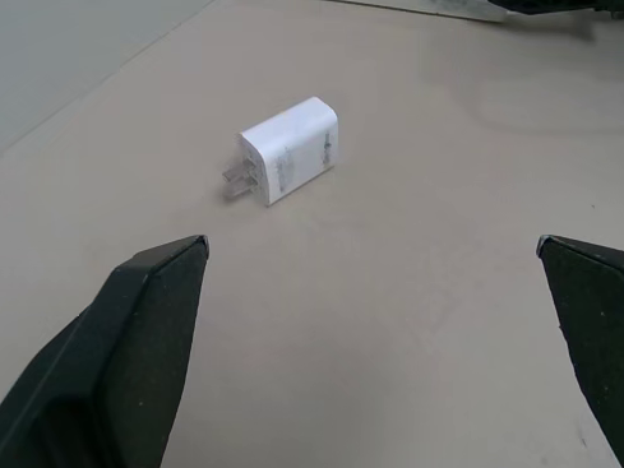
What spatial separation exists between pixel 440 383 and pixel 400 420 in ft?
0.074

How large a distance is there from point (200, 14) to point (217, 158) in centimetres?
14.9

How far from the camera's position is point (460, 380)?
0.192 m

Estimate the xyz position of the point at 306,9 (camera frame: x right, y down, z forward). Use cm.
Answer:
(-0.4, -16.2, 35.7)

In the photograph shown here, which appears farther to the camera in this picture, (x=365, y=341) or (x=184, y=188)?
(x=184, y=188)

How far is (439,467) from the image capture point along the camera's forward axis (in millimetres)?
172

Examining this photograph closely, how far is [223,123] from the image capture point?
283mm

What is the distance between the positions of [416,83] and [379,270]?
0.138 meters

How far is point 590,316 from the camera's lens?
8.3cm

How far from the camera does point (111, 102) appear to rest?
29.7 centimetres

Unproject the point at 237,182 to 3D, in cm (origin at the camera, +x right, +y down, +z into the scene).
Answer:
(-3.7, -2.6, 25.3)

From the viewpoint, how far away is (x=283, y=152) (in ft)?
0.753

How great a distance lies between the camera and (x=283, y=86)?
30.3 cm

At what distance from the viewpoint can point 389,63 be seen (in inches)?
12.41

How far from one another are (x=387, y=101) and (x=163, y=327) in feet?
0.796

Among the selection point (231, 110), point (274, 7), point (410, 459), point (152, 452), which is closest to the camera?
point (152, 452)

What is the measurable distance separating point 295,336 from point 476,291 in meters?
0.080

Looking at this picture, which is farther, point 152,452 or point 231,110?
point 231,110

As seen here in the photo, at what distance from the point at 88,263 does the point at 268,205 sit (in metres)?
0.086

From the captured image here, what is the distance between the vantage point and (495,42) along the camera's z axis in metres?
0.326

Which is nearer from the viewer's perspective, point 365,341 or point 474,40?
point 365,341

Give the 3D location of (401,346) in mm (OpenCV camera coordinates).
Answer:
(36, 45, 201)

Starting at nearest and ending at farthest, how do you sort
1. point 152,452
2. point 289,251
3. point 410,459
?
point 152,452 → point 410,459 → point 289,251
